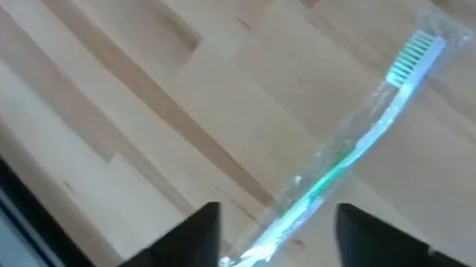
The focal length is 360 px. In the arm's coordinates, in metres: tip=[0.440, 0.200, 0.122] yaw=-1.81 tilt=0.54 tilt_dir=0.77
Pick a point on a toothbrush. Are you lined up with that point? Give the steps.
Toothbrush: pixel (424, 47)
Where the gripper would land: (353, 182)
Gap right in the image ≈ 0.034 m
Gap up in the image ≈ 0.069 m
Image right, in the arm's axes = (cos(yaw), sin(yaw)) = (cos(-1.81), sin(-1.81)) = (-0.237, -0.972)
Image up, in the arm's axes = (-sin(yaw), cos(yaw)) = (0.972, -0.237)
Move = gap right * image right + gap up * image up = 0.034 * (-0.237, -0.972) + 0.069 * (0.972, -0.237) = (0.059, -0.049) m
New position = tip + move = (0.440, 0.200) + (0.059, -0.049) = (0.499, 0.151) m
Length of the move = sqrt(0.059^2 + (-0.049)^2) = 0.077 m
Lined up (within 0.02 m)? 0.077 >= 0.02, so no
